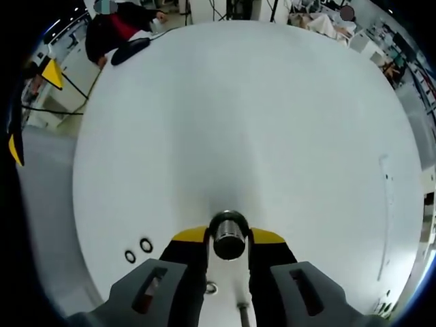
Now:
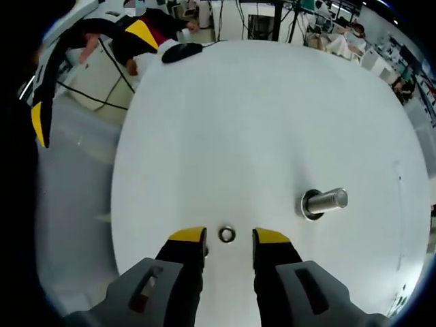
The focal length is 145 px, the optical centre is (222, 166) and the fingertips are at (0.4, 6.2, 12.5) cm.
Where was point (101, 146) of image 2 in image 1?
[62, 160]
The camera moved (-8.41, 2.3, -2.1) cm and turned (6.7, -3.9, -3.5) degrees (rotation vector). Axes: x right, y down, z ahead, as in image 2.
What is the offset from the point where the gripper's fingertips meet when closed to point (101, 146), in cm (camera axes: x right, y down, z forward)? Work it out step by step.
In image 1: (62, 160)
Lens distortion: too large to triangulate
Depth ≈ 18.2 cm
Right of the camera ≈ -20.7 cm
Down from the camera ≈ -3.5 cm
Offset = (right, down, depth) - fingertips = (-20.7, -3.5, 18.2) - (0.4, 6.2, 12.5) = (-21.1, -9.7, 5.7) cm
Between the fingers? no
